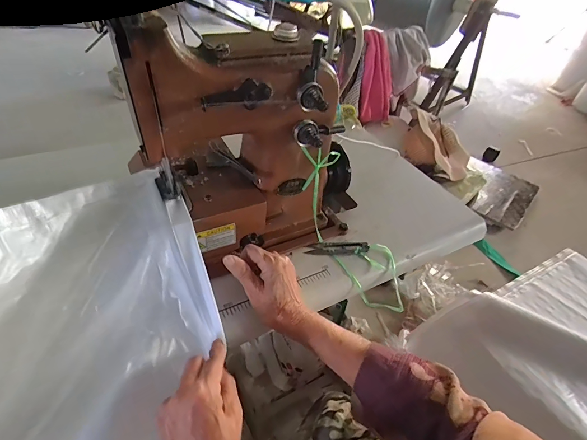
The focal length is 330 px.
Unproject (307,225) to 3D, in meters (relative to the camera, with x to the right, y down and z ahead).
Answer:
(0.022, 0.008, 0.521)

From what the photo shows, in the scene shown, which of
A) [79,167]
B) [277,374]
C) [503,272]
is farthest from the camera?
[503,272]

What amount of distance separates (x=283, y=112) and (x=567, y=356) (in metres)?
0.713

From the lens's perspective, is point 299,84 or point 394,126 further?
point 394,126

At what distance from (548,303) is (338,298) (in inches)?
23.91

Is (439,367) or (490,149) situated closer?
(439,367)

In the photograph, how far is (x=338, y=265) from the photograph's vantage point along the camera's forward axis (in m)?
0.492

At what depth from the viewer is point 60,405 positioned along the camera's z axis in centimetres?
31.7

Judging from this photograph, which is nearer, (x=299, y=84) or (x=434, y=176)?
(x=299, y=84)

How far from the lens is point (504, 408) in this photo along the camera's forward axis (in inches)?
24.31

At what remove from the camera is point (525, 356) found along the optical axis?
0.641 metres

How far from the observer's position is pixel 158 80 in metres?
0.318

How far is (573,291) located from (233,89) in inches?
37.35

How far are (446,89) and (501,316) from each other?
72.84 inches

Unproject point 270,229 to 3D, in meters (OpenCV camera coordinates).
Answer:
(-0.036, 0.014, 0.508)

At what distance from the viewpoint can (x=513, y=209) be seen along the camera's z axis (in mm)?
1697

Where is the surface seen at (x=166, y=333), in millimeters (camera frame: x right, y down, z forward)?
(-143, 128, 368)

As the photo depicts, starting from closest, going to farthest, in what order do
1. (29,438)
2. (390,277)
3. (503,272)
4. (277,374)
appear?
(29,438) → (390,277) → (277,374) → (503,272)

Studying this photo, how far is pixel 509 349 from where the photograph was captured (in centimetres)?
64.4

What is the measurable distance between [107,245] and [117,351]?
12.0cm

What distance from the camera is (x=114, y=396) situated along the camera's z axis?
1.070 ft

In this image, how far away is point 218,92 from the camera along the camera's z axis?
34.8 cm

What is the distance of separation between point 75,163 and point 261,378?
0.990 metres
